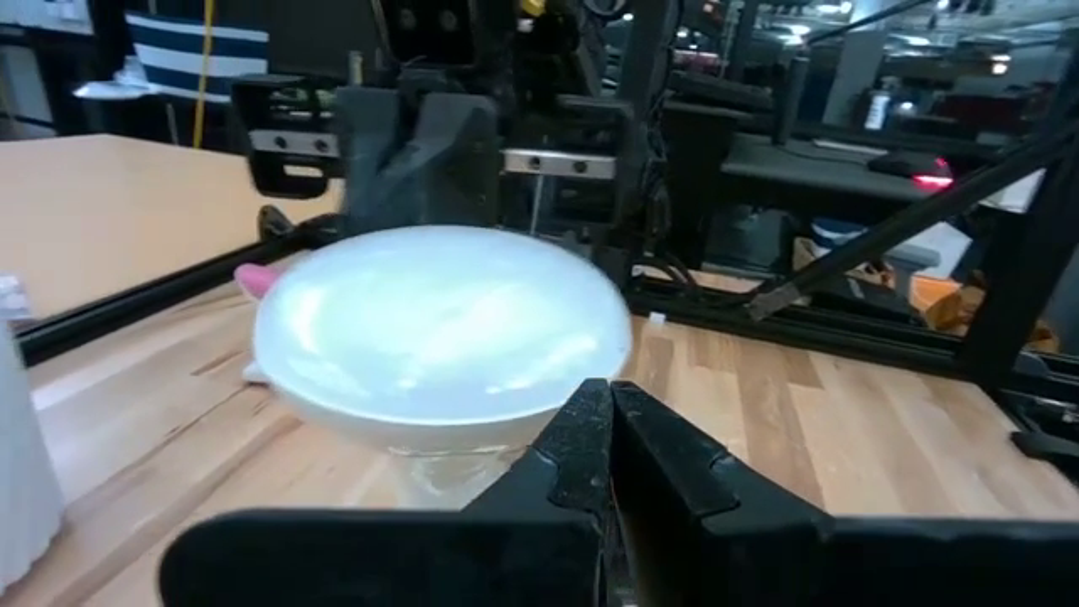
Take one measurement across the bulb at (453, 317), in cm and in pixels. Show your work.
True span ≈ 7.1 cm
Endpoints: (329, 424), (542, 242)
Apparent span = √((542 − 329)² + (424 − 242)²) = 280 px
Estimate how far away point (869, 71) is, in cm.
307.1
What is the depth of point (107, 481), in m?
0.280
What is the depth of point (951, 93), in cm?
303.5
